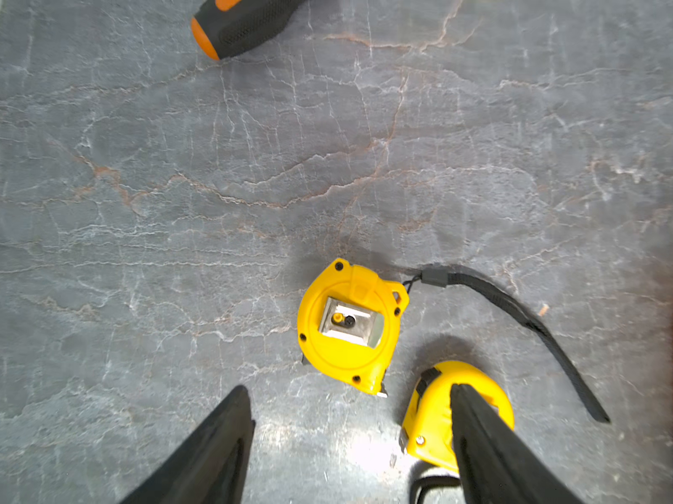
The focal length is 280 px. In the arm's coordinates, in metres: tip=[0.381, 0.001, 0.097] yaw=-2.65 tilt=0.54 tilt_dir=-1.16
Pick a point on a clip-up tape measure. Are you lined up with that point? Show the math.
Clip-up tape measure: pixel (350, 324)
Going straight down, the gripper lands at: (342, 350)
Offset right in the picture ≈ 0.003 m
Offset up in the picture ≈ 0.013 m
Picture right, in the arm's axes = (cos(yaw), sin(yaw)) = (cos(-2.65), sin(-2.65)) = (-0.882, -0.472)
Picture up, in the arm's axes = (-sin(yaw), cos(yaw)) = (0.472, -0.882)
Move = offset right · picture right + offset up · picture up = 0.003 · (-0.882, -0.472) + 0.013 · (0.472, -0.882) = (0.003, -0.013) m
New position = tip + move = (0.381, 0.001) + (0.003, -0.013) = (0.384, -0.012) m
Distance to move = √(0.003² + (-0.013)²) = 0.013 m
Lined up (within 0.02 m)? 0.013 < 0.02, so yes
